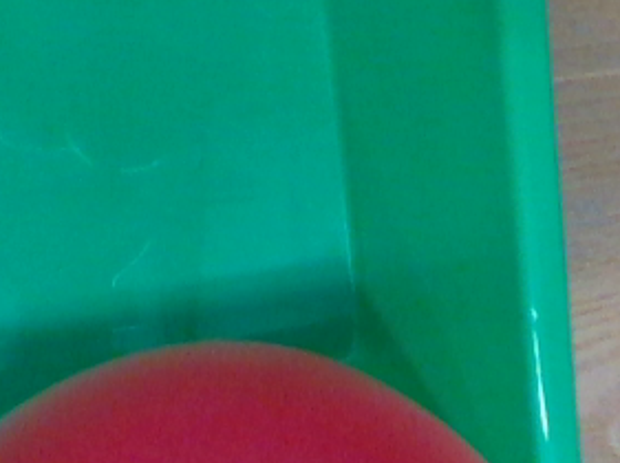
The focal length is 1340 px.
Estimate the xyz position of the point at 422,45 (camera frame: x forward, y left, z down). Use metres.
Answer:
(0.359, -0.030, -0.049)

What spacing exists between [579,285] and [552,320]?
5.67 inches

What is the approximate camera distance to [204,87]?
0.43m

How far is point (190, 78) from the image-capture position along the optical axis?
426 millimetres

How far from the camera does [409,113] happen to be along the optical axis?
14.88 inches

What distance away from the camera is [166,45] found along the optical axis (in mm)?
423

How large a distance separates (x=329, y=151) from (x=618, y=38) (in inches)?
4.03

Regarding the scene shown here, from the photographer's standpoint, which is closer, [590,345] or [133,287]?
[133,287]

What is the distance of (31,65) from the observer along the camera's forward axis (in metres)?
0.42

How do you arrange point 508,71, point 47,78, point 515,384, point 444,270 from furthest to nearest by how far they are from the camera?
point 47,78, point 444,270, point 515,384, point 508,71

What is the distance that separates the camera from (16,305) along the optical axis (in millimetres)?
433

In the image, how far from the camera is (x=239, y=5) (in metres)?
0.42

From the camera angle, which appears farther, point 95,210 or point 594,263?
point 594,263

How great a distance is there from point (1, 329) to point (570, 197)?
19.5 cm

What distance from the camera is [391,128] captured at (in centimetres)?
39.4

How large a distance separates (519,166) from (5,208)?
0.18 meters

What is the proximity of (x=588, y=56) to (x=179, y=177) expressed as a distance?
0.460 ft

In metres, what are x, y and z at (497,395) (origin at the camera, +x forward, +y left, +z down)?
(0.355, -0.049, 0.043)

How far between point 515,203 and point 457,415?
90 mm

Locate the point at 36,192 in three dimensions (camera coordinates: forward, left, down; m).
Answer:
(0.426, 0.087, -0.012)

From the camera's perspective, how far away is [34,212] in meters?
0.43

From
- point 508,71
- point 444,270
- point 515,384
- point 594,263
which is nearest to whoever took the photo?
point 508,71

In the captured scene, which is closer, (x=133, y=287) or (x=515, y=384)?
(x=515, y=384)
